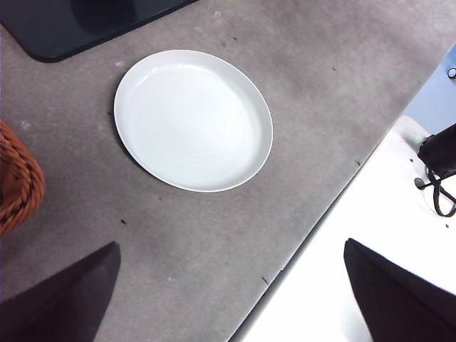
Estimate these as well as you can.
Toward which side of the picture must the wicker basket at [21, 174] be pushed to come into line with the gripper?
right
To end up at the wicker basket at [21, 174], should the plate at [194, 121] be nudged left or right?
left
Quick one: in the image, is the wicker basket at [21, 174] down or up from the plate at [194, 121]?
down
